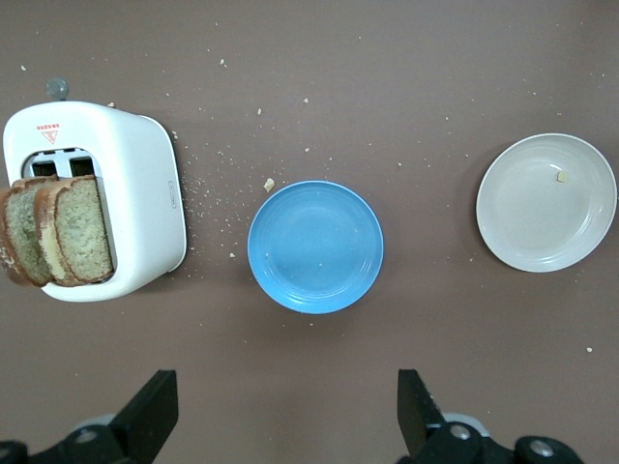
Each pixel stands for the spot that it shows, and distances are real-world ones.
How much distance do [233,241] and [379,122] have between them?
278 millimetres

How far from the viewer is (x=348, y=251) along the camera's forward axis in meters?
0.564

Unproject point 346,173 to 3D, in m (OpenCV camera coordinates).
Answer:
(0.050, -0.092, 0.551)

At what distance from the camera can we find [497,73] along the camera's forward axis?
1.711ft

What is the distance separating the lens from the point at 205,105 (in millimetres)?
540

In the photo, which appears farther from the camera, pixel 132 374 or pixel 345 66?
pixel 132 374

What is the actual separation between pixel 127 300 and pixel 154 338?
2.98 inches

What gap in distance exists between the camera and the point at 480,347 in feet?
1.932

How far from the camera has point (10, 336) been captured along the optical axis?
1.990ft

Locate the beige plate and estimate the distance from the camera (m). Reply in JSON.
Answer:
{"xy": [546, 202], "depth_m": 0.536}

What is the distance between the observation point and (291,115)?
540 millimetres

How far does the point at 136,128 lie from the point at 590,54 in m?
0.612

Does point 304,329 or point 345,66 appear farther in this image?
point 304,329

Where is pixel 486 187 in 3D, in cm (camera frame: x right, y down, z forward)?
(24.4, -6.9, 52.4)

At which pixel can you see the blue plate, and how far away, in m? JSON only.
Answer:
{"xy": [315, 247], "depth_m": 0.566}

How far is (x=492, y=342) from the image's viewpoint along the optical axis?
1.926ft

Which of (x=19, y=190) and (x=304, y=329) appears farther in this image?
(x=304, y=329)

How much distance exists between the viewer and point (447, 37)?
51.6 centimetres

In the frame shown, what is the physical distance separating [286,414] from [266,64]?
547 mm
